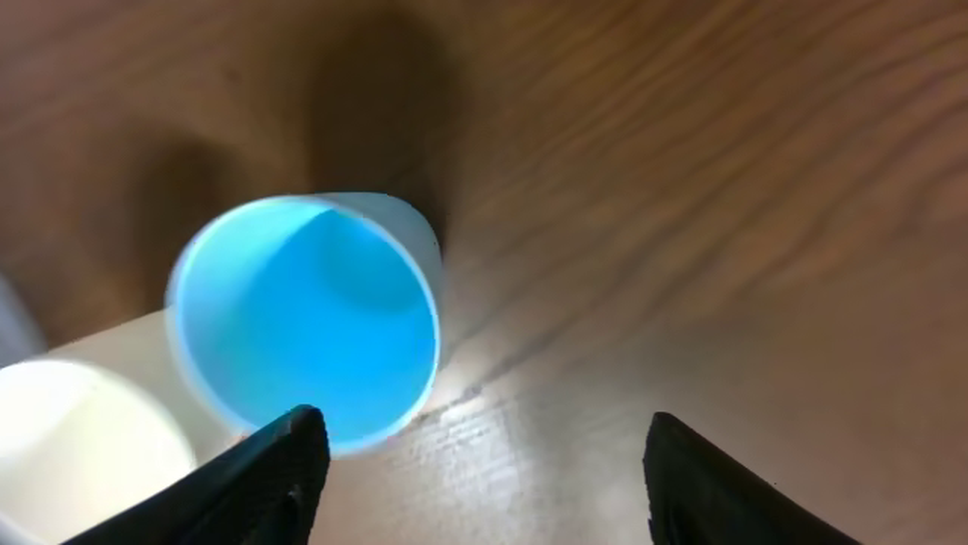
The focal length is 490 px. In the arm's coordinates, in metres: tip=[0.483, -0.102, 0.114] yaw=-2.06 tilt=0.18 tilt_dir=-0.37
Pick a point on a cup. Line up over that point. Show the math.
Cup: at (304, 286)
Spot straight below the gripper: (487, 280)
Offset right in the image ≈ -0.076 m
Offset up in the image ≈ 0.000 m
Image right, in the arm's axes = (cos(yaw), sin(yaw)) = (cos(-2.06), sin(-2.06)) = (-0.470, -0.883)
Image up, in the arm's axes = (-sin(yaw), cos(yaw)) = (0.883, -0.470)
Move = offset right * image right + offset up * image up = -0.076 * (-0.470, -0.883) + 0.000 * (0.883, -0.470) = (0.036, 0.067) m
New position = tip + move = (0.483, -0.102) + (0.036, 0.067) = (0.519, -0.035) m
Length of the move = sqrt(0.036^2 + 0.067^2) = 0.076 m
Already lined up (within 0.02 m)? 0.076 >= 0.02, so no
